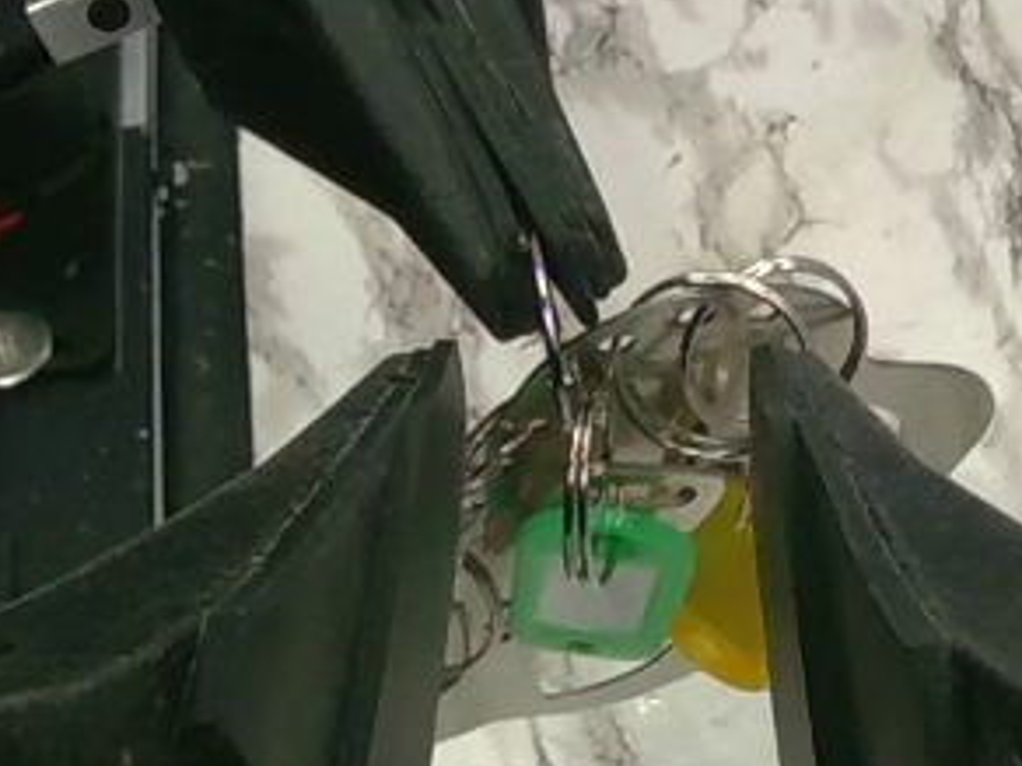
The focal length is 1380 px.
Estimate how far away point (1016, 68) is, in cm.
59.5
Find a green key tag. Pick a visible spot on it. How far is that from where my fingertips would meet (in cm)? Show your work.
Where the fingertips would meet: pixel (600, 386), depth ≈ 14.9 cm
Green key tag: pixel (617, 613), depth ≈ 15.8 cm
Forward = object depth − fingertip depth = 15.8 − 14.9 = 0.9 cm
Right of the fingertips ≈ 0.2 cm
Down from the fingertips ≈ 2.8 cm
Total distance = √(forward² + right² + down²) = √(0.9² + 0.2² + 2.8²) = 2.9 cm
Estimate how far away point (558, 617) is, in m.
0.159
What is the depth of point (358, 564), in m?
0.099
